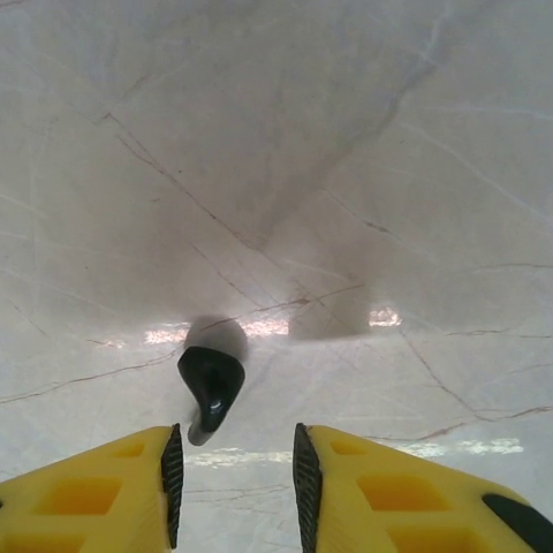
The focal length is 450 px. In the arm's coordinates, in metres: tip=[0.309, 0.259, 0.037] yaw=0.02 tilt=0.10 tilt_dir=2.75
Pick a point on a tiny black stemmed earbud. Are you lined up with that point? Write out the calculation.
Tiny black stemmed earbud: at (210, 386)
Going straight down, the gripper lands at: (243, 390)
Offset right in the image ≈ -0.007 m
Offset up in the image ≈ 0.002 m
Image right, in the arm's axes = (cos(yaw), sin(yaw)) = (cos(0.02), sin(0.02)) = (1.000, 0.020)
Image up, in the arm's axes = (-sin(yaw), cos(yaw)) = (-0.020, 1.000)
Move = offset right × image right + offset up × image up = -0.007 × (1.000, 0.020) + 0.002 × (-0.020, 1.000) = (-0.007, 0.002) m
New position = tip + move = (0.309, 0.259) + (-0.007, 0.002) = (0.302, 0.261) m
Distance to move = √((-0.007)² + 0.002²) = 0.007 m
Lined up (within 0.02 m)? 0.007 < 0.02, so yes
